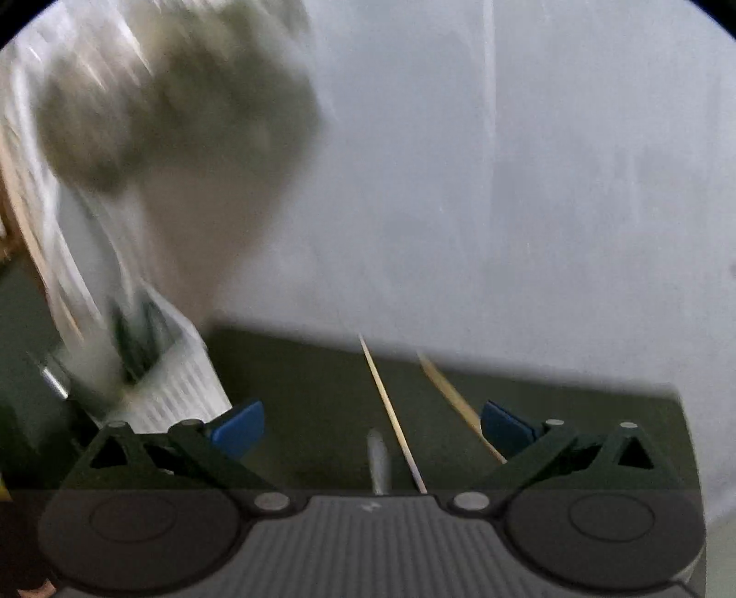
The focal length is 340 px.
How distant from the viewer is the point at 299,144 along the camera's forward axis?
285 mm

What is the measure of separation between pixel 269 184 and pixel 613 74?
33.7 centimetres

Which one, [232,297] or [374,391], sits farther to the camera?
[232,297]

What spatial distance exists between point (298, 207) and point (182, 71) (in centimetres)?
18.9

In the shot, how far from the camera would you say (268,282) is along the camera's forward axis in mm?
405

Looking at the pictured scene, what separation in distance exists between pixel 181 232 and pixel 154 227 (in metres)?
0.063

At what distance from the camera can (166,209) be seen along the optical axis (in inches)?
15.03

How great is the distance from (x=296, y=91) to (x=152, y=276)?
0.402m

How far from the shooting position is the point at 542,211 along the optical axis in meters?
0.257

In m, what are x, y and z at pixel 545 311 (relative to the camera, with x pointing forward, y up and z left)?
(0.314, 0.005, -0.176)

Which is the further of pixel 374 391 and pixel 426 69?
pixel 374 391

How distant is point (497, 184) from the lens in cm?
25.7

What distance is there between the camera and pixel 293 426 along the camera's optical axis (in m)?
0.336

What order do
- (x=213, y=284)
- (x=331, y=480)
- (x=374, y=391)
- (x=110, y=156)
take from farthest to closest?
(x=213, y=284) > (x=374, y=391) > (x=331, y=480) > (x=110, y=156)

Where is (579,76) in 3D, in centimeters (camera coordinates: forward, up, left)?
(17.6, 18.5, -16.0)

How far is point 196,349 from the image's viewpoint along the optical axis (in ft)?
0.818

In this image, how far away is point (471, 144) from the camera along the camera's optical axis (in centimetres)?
24.4

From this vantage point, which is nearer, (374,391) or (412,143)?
(412,143)

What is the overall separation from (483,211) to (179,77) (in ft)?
0.859

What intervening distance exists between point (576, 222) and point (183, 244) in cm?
46.6

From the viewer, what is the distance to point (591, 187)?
0.228 m

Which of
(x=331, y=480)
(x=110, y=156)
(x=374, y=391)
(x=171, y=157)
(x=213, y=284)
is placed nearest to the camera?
(x=110, y=156)

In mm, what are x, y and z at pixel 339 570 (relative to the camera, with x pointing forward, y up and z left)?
(38, -35, 5)
